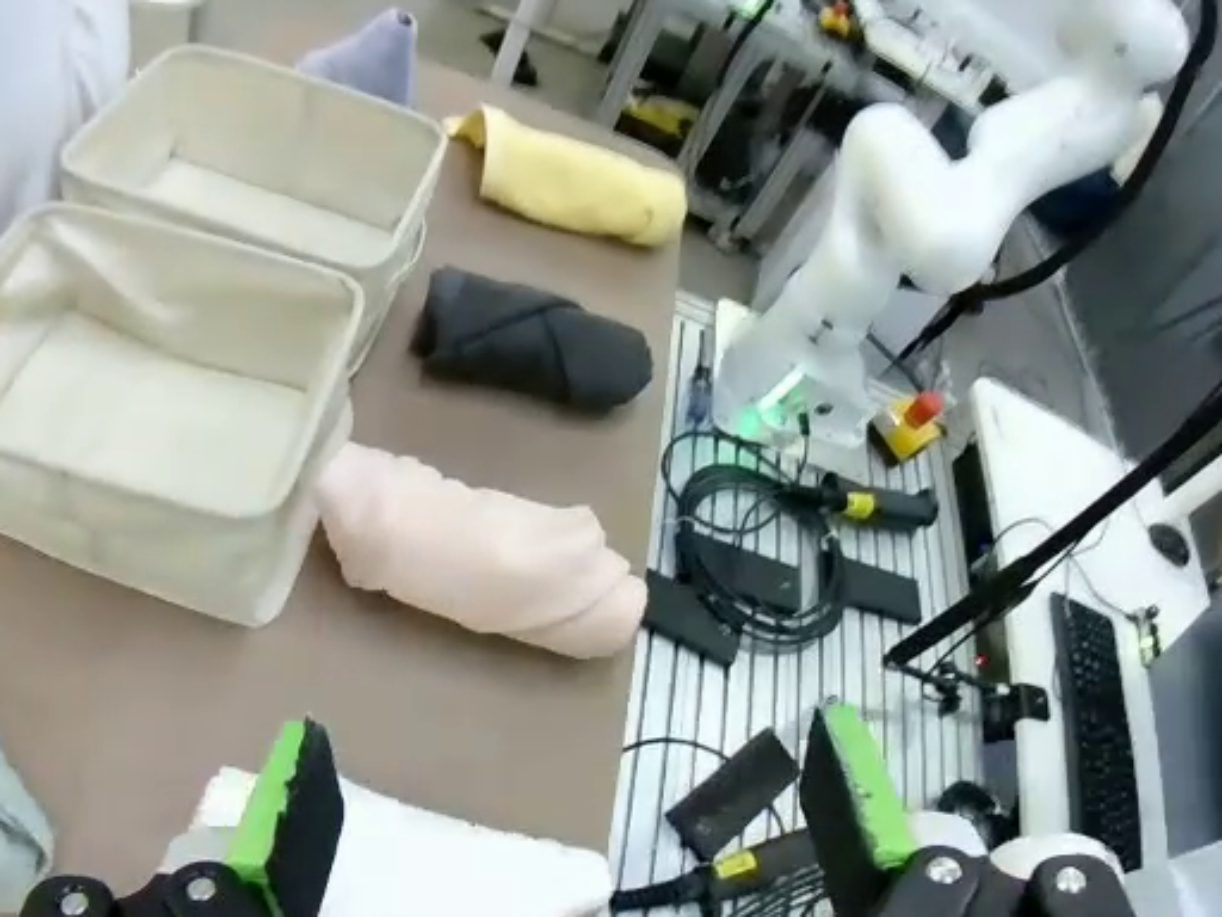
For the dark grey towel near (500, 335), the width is 3.6 in.
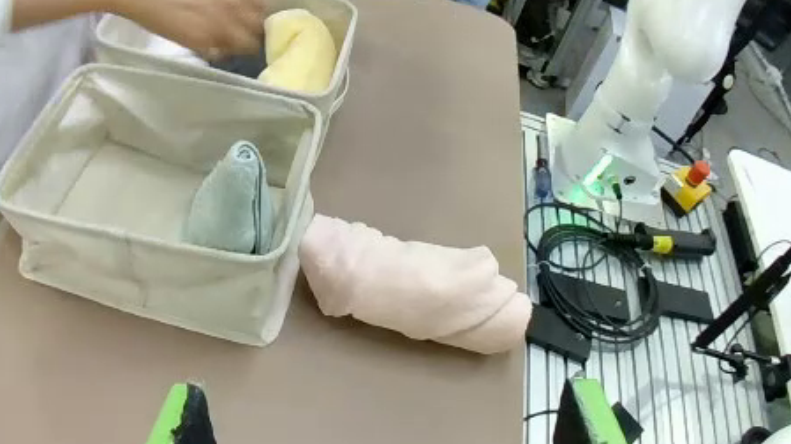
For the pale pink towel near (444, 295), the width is 3.7 in.
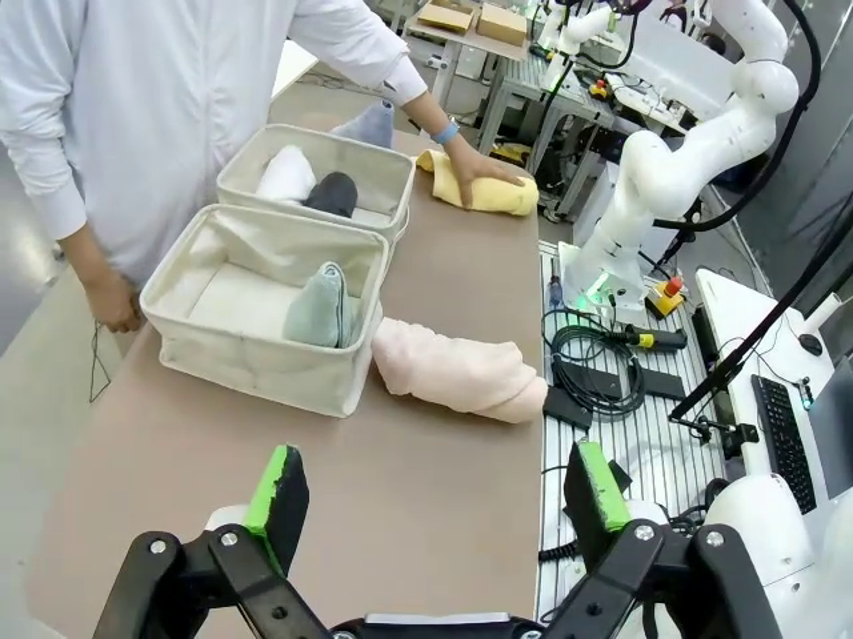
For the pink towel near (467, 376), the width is 3.7 in.
